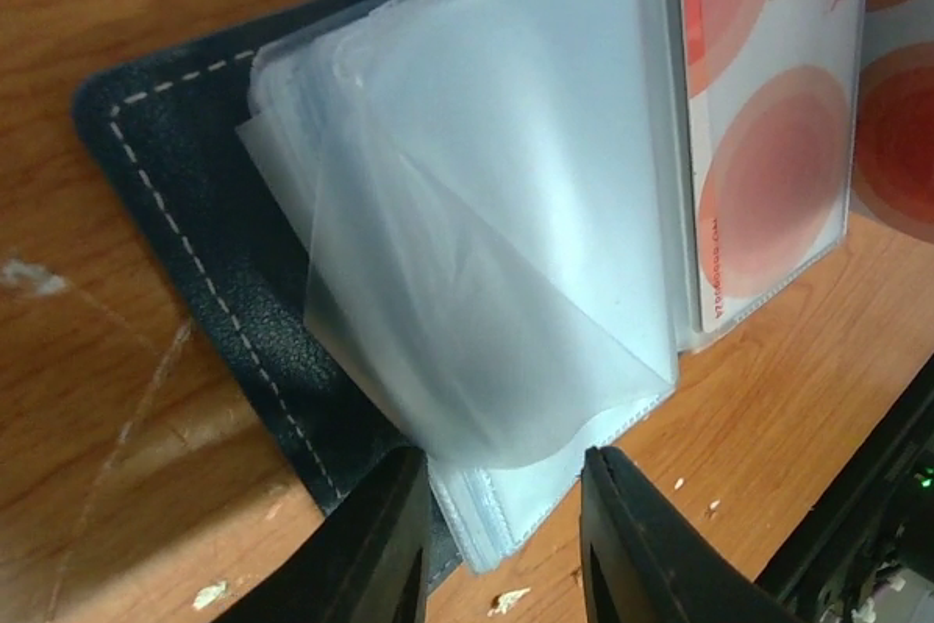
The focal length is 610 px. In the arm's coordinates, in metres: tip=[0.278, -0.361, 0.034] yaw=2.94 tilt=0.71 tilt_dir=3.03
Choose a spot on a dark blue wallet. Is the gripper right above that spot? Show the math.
Dark blue wallet: pixel (158, 117)
Where the gripper would land: (490, 474)
Gap right in the picture ≈ -0.033 m
Gap up in the picture ≈ 0.058 m
Picture right, in the arm's axes = (cos(yaw), sin(yaw)) = (cos(2.94), sin(2.94)) = (-0.980, 0.200)
Picture up, in the arm's axes = (-sin(yaw), cos(yaw)) = (-0.200, -0.980)
Move = gap right * picture right + gap up * picture up = -0.033 * (-0.980, 0.200) + 0.058 * (-0.200, -0.980) = (0.021, -0.063) m
Goal = tip + move = (0.278, -0.361) + (0.021, -0.063) = (0.299, -0.424) m
Length of the move = sqrt(0.021^2 + (-0.063)^2) = 0.066 m
Lined up (within 0.02 m)? 0.066 >= 0.02, so no
